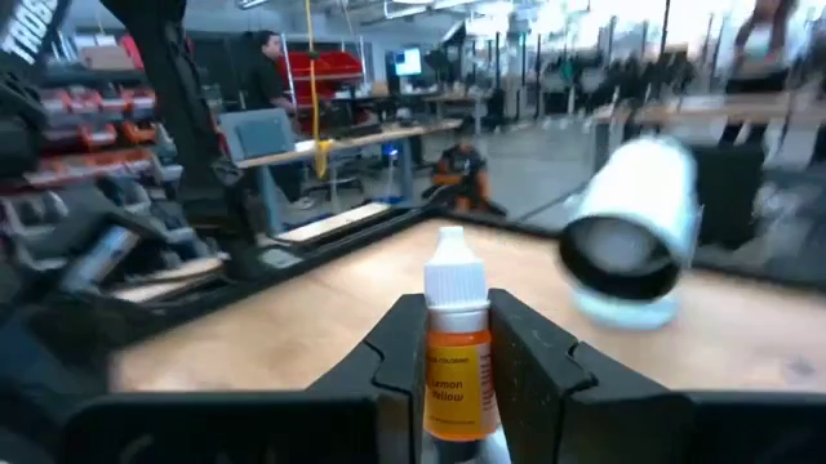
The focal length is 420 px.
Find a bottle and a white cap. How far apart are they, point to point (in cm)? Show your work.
Bottle: pixel (460, 400), depth ≈ 9.4 cm
White cap: pixel (454, 268), depth ≈ 9.9 cm
Offset in the image plane ≈ 2.9 cm
Depth offset = 9.9 - 9.4 = 0.5 cm
Straight-line distance = √(offset in the image plane² + depth offset²) = √(2.9² + 0.5²) = 2.9 cm
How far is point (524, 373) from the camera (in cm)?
7.4
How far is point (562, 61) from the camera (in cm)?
461.3
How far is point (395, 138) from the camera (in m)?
2.81
